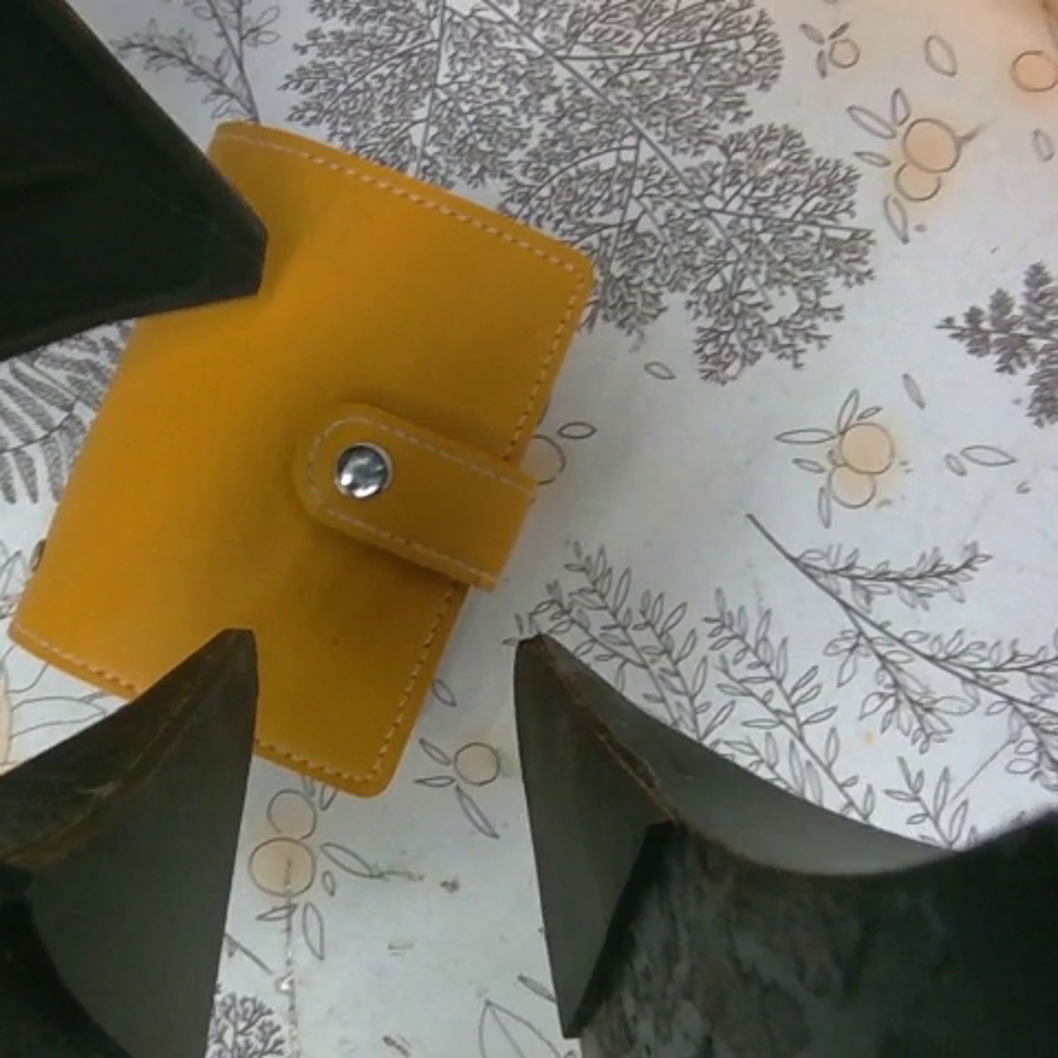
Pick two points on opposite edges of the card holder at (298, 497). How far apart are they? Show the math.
True span ≈ 7.5 cm
Edge pixels: (117, 373), (512, 541)
Apparent span = sqrt((512 - 117)^2 + (541 - 373)^2) = 429 px
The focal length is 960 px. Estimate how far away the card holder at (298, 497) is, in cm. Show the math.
Distance = focal length * true span / apparent span = 960 * 7.5 / 429 = 16.8 cm
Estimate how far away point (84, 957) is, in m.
0.069
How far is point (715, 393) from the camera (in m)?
0.180
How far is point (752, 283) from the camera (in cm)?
18.1
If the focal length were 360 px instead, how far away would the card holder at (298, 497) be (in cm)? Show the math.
Distance = focal length * true span / apparent span = 360 * 7.5 / 429 = 6.3 cm
